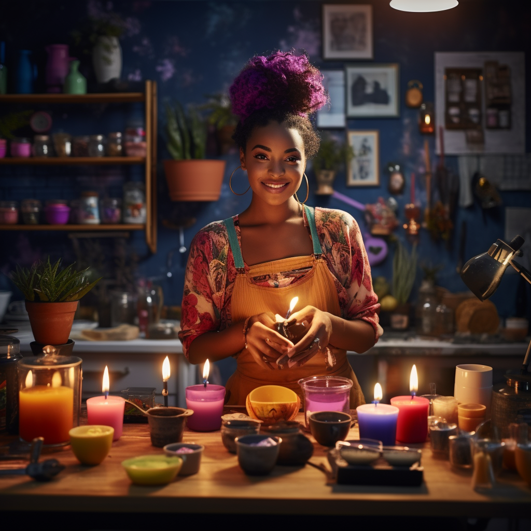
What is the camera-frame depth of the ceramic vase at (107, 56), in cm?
395.5
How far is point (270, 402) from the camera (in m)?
1.561
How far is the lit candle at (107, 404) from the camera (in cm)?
146.7
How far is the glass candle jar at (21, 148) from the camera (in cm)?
394.7
